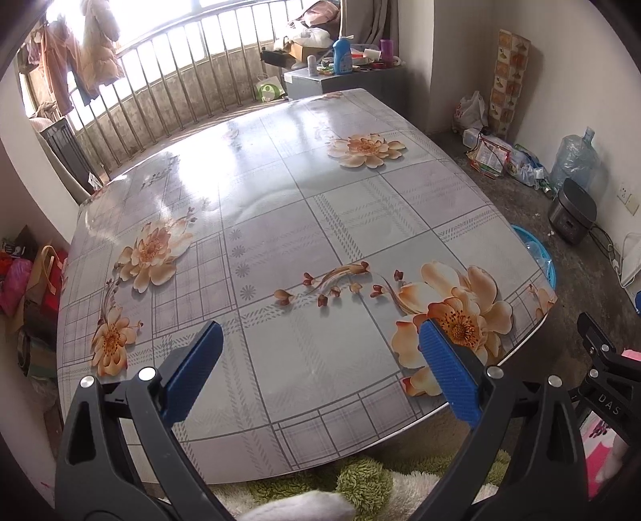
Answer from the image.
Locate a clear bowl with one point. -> clear bowl not visible
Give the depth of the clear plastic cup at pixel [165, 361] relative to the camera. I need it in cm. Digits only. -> can't see any clear plastic cup
